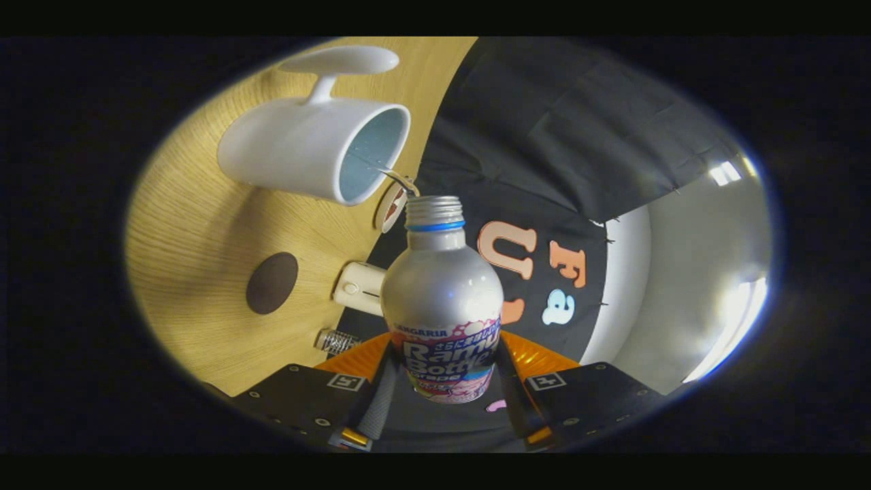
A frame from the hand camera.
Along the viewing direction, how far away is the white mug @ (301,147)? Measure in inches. 3 inches
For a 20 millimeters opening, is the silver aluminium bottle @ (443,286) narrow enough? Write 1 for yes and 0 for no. 0
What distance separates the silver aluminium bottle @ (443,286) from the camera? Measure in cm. 9 centimeters
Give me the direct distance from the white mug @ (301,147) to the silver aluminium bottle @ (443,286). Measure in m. 0.10 meters
